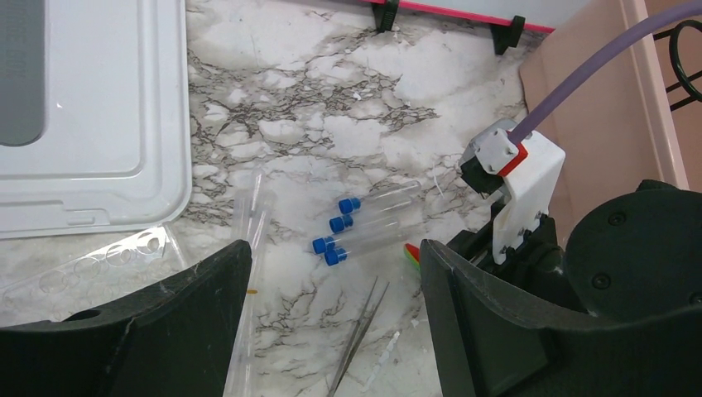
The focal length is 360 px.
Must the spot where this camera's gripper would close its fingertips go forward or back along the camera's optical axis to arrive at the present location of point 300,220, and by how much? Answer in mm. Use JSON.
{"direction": "forward", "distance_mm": 163}

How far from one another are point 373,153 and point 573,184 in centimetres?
20.3

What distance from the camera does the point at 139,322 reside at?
0.225 ft

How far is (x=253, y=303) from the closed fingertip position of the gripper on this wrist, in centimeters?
17.1

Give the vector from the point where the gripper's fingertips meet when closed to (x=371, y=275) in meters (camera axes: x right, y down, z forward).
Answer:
(0.023, 0.048, 0.176)

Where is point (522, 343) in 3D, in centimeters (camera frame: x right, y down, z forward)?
(3.0, 2.5, 6.4)

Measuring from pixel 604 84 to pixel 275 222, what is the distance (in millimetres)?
312

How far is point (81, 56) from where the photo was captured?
0.860 ft

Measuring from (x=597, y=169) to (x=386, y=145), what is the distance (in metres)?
0.20

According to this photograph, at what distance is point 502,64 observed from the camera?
1.364ft

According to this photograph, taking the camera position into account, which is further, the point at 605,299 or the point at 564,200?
the point at 564,200

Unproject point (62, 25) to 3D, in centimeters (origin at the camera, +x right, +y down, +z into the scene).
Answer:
(-21.5, -13.1, 26.1)

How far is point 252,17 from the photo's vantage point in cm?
32.6

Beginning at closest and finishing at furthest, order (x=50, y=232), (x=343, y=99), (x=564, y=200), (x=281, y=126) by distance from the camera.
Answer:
1. (x=50, y=232)
2. (x=281, y=126)
3. (x=343, y=99)
4. (x=564, y=200)

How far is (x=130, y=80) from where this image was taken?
0.890 ft

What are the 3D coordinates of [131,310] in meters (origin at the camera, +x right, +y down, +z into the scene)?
(-0.047, 0.023, 0.075)

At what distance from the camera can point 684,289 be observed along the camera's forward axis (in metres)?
0.12

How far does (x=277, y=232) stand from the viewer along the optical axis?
0.30 meters

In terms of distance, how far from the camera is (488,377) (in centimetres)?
7.9

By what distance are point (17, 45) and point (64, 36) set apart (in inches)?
1.10

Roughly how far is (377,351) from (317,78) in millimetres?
256

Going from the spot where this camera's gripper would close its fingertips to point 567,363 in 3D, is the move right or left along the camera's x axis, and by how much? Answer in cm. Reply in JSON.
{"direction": "right", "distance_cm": 3.9}

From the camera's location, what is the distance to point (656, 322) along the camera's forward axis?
41mm

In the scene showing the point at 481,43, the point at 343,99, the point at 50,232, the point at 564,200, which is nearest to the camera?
the point at 50,232

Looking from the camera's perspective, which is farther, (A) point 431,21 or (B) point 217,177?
(A) point 431,21

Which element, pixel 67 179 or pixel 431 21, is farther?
pixel 431 21

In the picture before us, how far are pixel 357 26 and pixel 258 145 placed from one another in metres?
0.16
